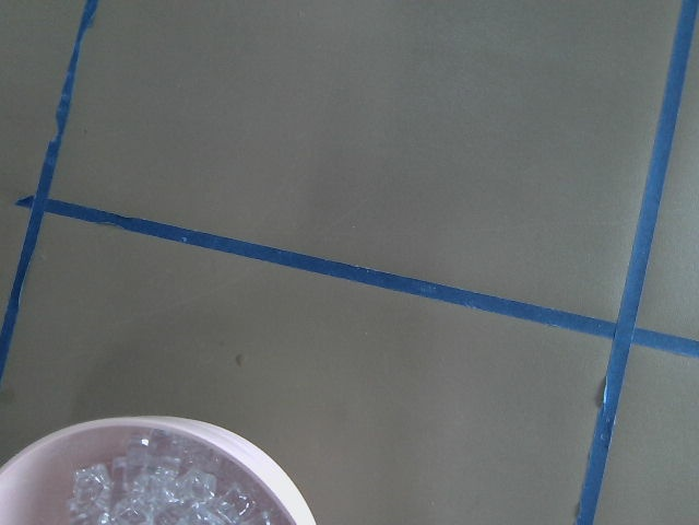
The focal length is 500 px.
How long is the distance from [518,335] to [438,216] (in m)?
0.090

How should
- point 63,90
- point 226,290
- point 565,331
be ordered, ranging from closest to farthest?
1. point 565,331
2. point 226,290
3. point 63,90

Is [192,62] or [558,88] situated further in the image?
[192,62]

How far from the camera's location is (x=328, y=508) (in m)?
0.325

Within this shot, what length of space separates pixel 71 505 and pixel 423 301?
0.247 m

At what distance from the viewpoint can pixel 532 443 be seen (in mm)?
312

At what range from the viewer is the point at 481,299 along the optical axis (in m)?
0.322

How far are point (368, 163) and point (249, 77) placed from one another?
0.341 ft

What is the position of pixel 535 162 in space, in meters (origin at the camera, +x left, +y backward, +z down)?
(-0.118, -0.323, -0.063)

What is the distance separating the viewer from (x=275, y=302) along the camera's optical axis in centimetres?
33.7

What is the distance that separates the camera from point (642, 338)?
1.013 feet

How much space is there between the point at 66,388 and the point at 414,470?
0.245 metres

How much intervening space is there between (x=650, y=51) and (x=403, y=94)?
0.157 metres

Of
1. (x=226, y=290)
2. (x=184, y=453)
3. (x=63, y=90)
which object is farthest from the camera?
(x=63, y=90)

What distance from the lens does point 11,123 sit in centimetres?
36.9

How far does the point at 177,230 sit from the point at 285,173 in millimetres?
85

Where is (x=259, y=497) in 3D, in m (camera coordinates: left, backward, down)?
(0.052, -0.285, 0.133)

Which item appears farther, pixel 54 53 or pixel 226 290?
pixel 54 53

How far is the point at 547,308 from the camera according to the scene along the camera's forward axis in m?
0.316

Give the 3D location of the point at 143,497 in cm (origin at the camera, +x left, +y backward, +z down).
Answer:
(12.2, -29.6, 13.9)

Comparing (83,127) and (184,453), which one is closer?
(184,453)

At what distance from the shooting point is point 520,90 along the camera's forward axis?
327mm

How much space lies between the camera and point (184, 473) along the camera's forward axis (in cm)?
29.4
